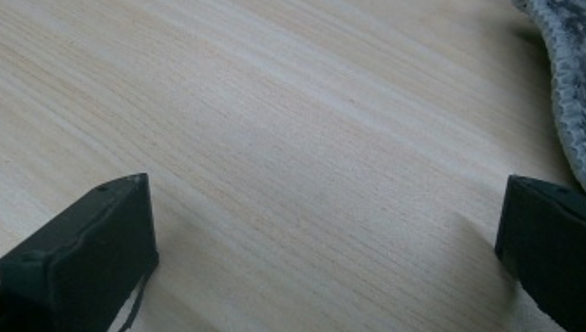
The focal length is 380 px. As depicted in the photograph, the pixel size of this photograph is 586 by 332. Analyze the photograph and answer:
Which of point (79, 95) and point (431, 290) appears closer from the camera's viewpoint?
point (431, 290)

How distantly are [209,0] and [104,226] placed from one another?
0.107 meters

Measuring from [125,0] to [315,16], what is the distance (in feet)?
0.239

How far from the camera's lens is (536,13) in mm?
111

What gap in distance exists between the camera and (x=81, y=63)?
13.0 cm

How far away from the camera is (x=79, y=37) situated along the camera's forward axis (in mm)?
135

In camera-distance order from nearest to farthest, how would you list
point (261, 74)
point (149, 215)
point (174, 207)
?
point (149, 215) → point (174, 207) → point (261, 74)

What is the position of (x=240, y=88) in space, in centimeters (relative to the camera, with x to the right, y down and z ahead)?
(-1.7, -2.6, 12.4)

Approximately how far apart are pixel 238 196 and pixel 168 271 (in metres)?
0.027

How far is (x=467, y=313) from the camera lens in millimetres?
93

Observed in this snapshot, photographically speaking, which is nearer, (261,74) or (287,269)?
(287,269)

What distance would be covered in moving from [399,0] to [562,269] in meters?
0.110

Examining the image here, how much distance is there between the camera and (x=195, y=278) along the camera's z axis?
0.097m

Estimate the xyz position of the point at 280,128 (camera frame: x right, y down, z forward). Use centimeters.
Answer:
(-0.4, -1.2, 11.8)

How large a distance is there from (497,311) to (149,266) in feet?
0.285

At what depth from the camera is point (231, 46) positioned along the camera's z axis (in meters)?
0.133

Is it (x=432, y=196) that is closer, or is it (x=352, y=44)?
(x=432, y=196)

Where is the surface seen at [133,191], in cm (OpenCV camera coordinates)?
(-3.2, 0.5, 7.6)

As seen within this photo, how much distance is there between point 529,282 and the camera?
0.078 metres

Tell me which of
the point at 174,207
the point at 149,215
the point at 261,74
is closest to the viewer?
the point at 149,215

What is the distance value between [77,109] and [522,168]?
138mm

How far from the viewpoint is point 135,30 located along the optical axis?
0.447 ft

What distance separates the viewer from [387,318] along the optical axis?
0.093m
